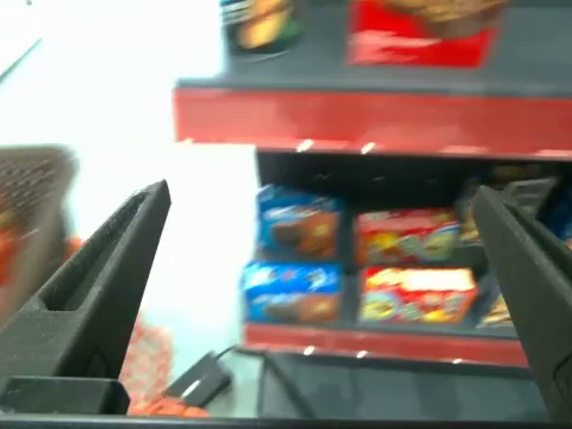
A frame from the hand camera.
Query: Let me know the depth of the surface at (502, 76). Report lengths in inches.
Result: approx. 10.3in
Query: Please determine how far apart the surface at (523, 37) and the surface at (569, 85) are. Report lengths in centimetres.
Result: approx. 6.7cm
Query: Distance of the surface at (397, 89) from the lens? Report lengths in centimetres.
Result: approx. 25.7cm
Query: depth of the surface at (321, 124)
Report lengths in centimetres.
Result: approx. 26.8cm
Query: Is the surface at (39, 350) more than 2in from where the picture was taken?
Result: yes
